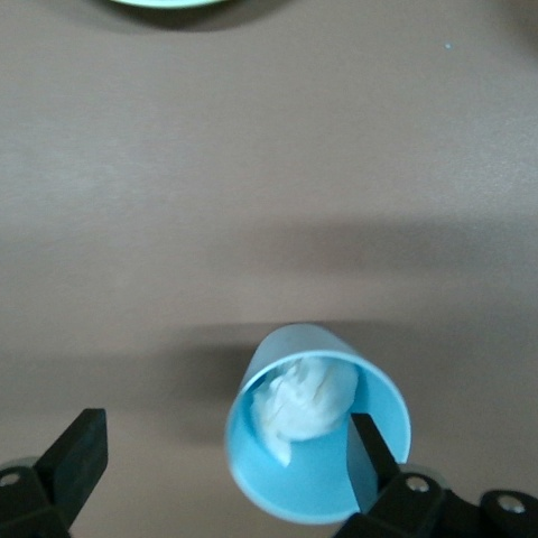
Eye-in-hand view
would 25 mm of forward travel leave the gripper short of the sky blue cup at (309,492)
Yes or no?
Yes
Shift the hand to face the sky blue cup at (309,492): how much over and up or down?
Right: 37 mm / down: 46 mm
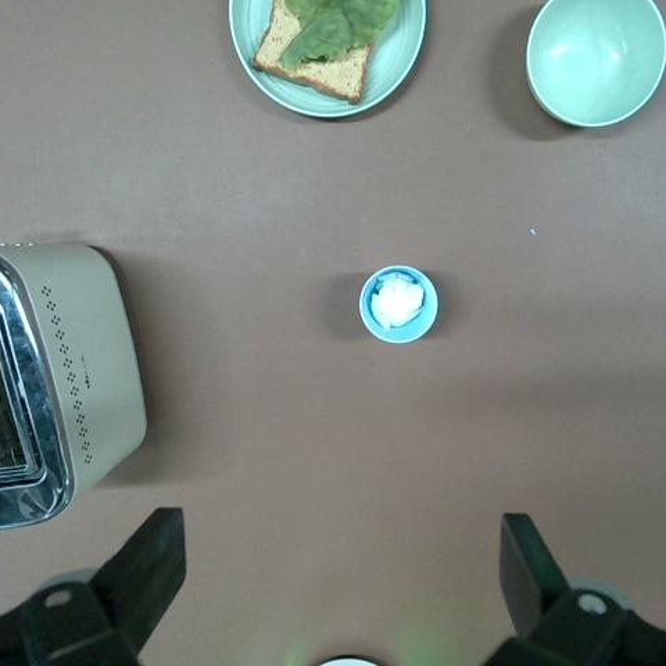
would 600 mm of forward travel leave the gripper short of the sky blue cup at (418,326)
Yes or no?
No
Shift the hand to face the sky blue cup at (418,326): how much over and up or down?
Right: 52 mm / up: 40 mm
